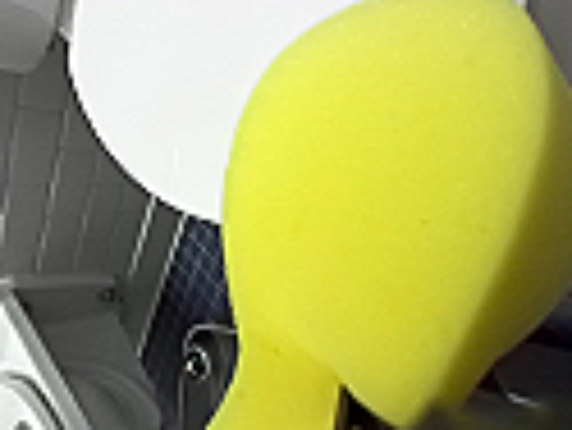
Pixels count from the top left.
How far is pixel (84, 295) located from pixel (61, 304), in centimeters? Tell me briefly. The direct distance between pixel (84, 295) and pixel (61, 304) works out to 5.3cm.
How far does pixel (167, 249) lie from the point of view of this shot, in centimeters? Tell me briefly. From where the picture was taken, pixel (167, 249) is about 114.2cm away.
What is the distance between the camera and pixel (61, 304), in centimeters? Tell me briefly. The z-distance from the camera to pixel (61, 304) is 101.6cm.
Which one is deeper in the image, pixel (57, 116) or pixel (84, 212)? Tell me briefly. Depth comparison of pixel (84, 212) and pixel (57, 116): the farther is pixel (84, 212).
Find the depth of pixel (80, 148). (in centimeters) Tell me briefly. Pixel (80, 148) is at a depth of 88.6cm.
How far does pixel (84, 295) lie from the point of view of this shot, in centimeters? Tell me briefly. The range from the camera to pixel (84, 295) is 104.6cm.
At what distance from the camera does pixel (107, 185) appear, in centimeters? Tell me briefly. From the viewpoint of this photo, pixel (107, 185) is 96.5cm away.
